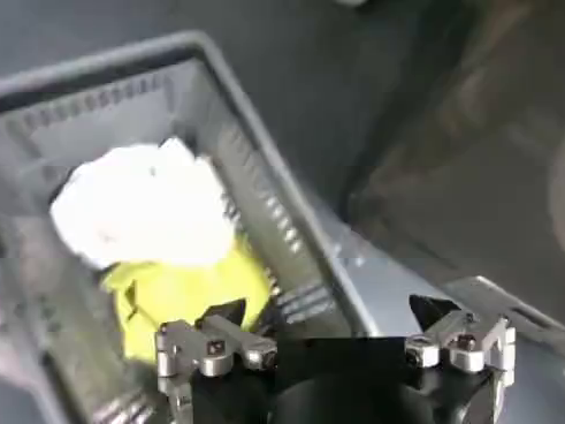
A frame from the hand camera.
please estimate depth for the surface at 135,163
A rough figure will do.
=> 54 cm
Depth reading at the surface at 550,205? A rough figure will do.
=> 35 cm
camera to the surface at 499,68 longer than camera to the surface at 186,146? Yes or no?
=> No
How far is it from the surface at 219,260 over to the surface at 186,146? A rough figure will do.
=> 19 cm
is the surface at 226,267 closer than 70 cm to the camera
Yes or no?
=> Yes
